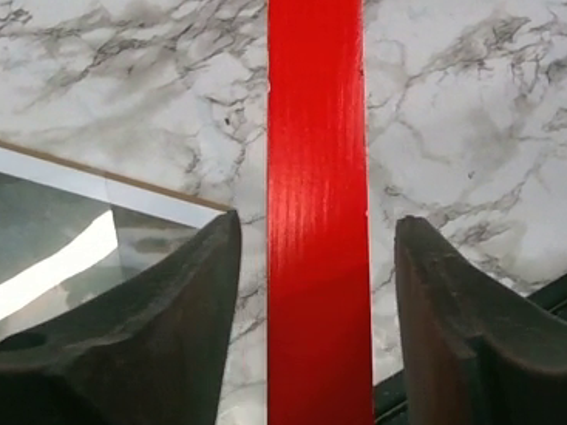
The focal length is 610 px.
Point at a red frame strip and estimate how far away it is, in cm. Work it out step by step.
Location: (322, 419)
Opposite edges: (269, 148), (365, 147)
Span in the image = √((365 - 269)² + (148 - 147)²) = 96 px
Physical span ≈ 2.1 cm
Depth = focal length × physical span / span in the image = 610 × 2.1 / 96 = 13.3 cm
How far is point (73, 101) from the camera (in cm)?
43.2
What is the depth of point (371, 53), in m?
0.492
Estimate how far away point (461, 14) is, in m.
0.519
